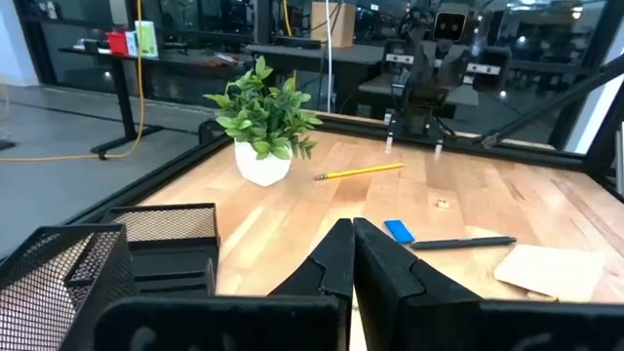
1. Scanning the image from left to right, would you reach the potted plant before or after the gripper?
before
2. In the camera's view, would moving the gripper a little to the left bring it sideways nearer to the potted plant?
yes
